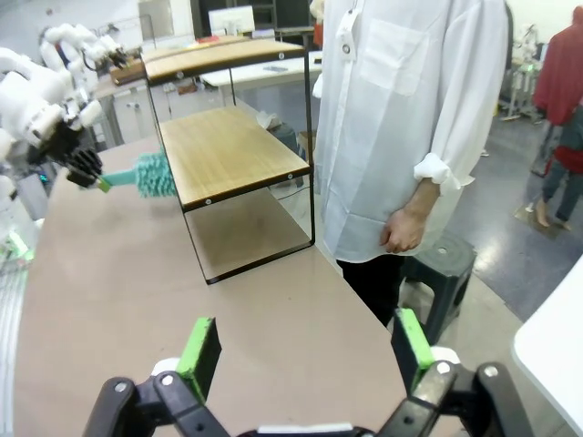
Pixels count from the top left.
How far is the white coat seen at (x=410, y=117) from me, looking through this camera? 52.2 cm.
what is distance of the point at (x=540, y=45) to the camera 282.3 cm.
In the actual world, the white coat seen at (x=410, y=117) is how far from the dark stool seen at (x=436, y=265)? 74.1 cm.
How far is the point at (x=260, y=15) located from the point at (x=11, y=198)? 657.1 cm.
I need the actual distance from the point at (x=199, y=237) to the point at (x=271, y=391), not the on-screen one. 35.4 cm.
Tell me the distance from the viewpoint to the dark stool seen at (x=436, y=265). 110.6 cm.
